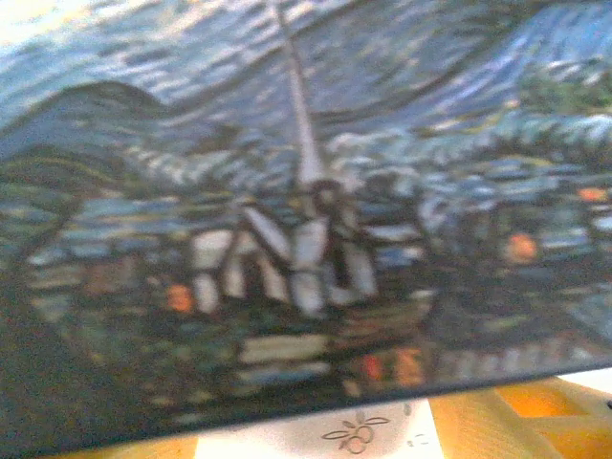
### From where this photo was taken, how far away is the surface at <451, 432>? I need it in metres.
About 0.08 metres.

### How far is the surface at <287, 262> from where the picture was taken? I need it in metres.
Roughly 0.04 metres.

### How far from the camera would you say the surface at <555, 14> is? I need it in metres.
0.04 metres or so.

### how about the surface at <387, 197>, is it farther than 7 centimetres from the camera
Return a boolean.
False

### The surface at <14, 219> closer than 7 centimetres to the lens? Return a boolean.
True

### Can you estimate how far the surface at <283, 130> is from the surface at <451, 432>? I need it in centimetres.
Close to 7 centimetres.

